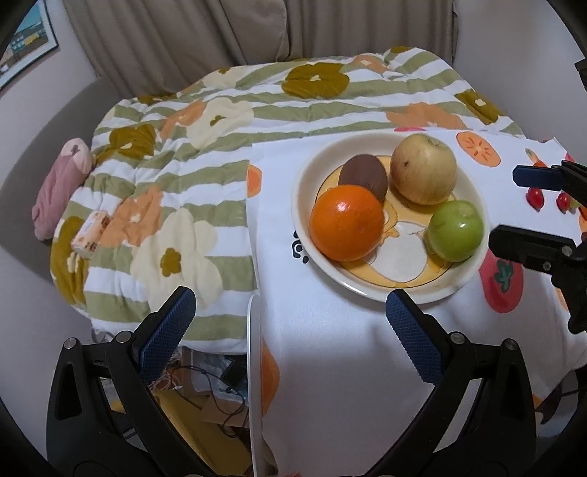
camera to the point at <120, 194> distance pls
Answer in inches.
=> Estimated at 22.9 in.
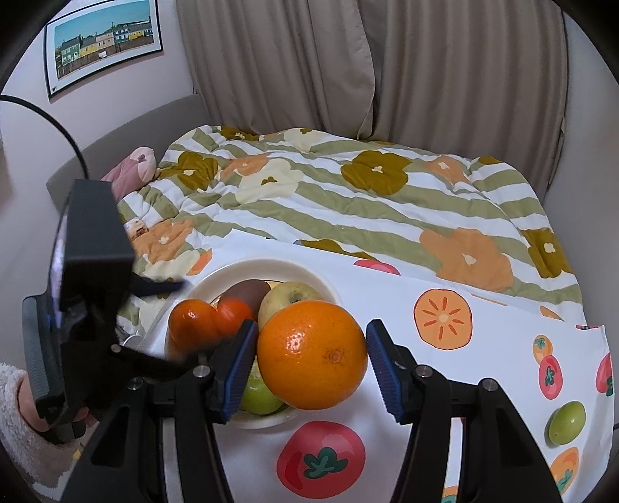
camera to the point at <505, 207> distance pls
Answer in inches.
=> Estimated at 25.7 in.
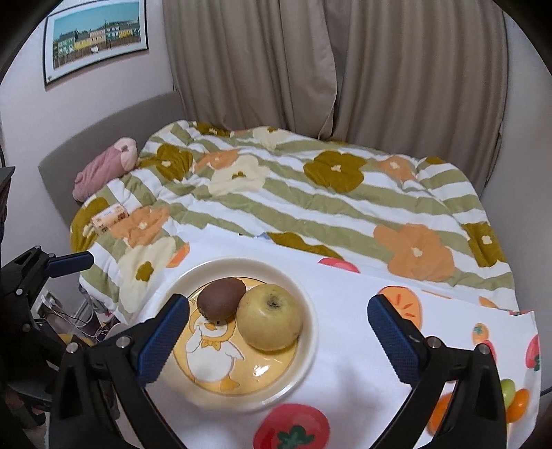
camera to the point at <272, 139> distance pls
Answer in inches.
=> Estimated at 42.3 in.
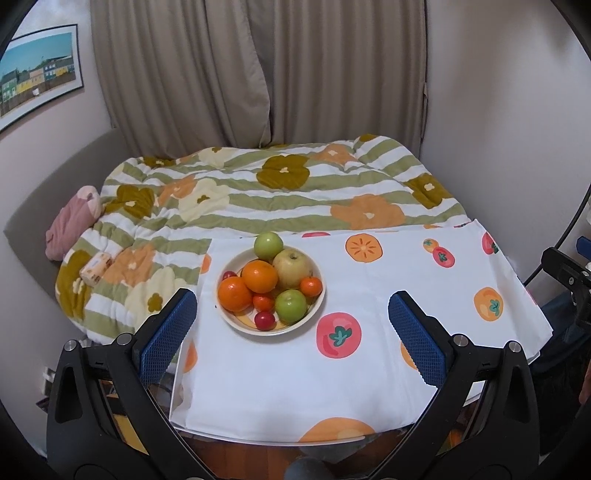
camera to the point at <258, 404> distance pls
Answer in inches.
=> Estimated at 10.0 in.
